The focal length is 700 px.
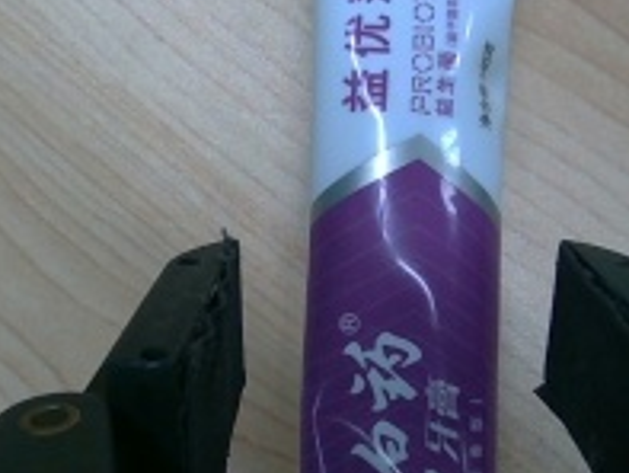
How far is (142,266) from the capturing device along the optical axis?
139mm

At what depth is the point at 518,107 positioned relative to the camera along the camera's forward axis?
139 millimetres

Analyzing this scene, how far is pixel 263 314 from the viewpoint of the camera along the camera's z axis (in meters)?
0.14

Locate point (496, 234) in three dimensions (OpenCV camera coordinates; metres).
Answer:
(0.033, 0.000, 0.124)

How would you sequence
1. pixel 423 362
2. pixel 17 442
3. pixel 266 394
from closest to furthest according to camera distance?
1. pixel 17 442
2. pixel 423 362
3. pixel 266 394

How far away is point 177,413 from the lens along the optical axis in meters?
0.07

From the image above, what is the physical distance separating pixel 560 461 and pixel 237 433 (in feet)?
0.21

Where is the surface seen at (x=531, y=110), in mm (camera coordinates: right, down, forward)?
(44, -25, 139)

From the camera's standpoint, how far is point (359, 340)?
117 millimetres

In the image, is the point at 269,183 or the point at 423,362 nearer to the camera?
the point at 423,362

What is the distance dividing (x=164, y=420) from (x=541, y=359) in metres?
0.09

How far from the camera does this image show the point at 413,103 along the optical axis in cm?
12.1

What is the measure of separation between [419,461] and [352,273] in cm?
3.4

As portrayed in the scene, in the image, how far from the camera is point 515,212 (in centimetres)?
13.7

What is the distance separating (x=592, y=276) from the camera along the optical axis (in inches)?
3.46

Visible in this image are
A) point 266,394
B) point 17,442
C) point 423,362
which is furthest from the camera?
point 266,394

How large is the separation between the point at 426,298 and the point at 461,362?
0.01 metres

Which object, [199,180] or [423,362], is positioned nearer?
[423,362]

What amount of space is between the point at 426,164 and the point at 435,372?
0.116ft

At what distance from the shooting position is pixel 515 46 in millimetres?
140

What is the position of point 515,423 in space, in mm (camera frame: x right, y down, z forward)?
(40, 37, 134)

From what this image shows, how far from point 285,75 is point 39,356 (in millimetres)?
74

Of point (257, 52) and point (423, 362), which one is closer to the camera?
point (423, 362)
